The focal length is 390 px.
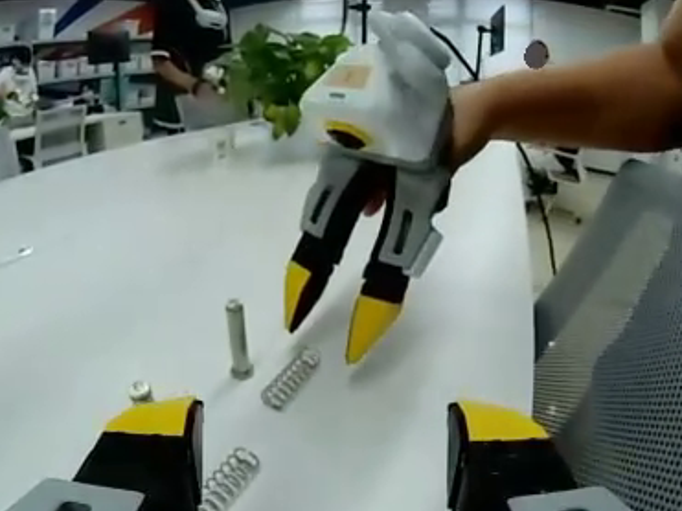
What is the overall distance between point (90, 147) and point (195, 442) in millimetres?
3286

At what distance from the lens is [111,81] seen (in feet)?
11.405

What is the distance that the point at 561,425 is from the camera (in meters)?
0.225

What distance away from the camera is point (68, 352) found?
254 mm

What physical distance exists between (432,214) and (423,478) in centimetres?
15.5

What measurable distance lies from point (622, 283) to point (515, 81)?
0.586ft

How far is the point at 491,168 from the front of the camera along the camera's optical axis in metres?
0.922

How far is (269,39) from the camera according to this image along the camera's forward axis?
78.2cm

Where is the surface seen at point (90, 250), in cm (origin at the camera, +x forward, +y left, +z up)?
(42.0, 31.4, 0.0)

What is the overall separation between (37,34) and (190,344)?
489.0cm

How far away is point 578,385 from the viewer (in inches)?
9.39

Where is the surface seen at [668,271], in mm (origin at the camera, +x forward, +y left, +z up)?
(195, -220, -16)

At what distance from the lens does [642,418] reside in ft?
0.494

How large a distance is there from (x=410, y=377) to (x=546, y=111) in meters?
0.223

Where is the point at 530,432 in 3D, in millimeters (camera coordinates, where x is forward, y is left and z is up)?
(87, -50, -48)

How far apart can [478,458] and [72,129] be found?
10.105 feet

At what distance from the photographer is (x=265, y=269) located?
1.324 ft

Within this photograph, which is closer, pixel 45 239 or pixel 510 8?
pixel 45 239

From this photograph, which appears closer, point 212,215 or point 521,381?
point 521,381

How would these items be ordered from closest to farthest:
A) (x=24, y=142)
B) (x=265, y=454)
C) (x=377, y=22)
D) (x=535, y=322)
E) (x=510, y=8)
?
1. (x=377, y=22)
2. (x=265, y=454)
3. (x=535, y=322)
4. (x=24, y=142)
5. (x=510, y=8)

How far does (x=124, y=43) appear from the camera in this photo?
9.698 feet

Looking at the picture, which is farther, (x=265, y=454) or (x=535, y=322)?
(x=535, y=322)

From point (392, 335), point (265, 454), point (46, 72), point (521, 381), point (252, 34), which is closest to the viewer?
point (265, 454)
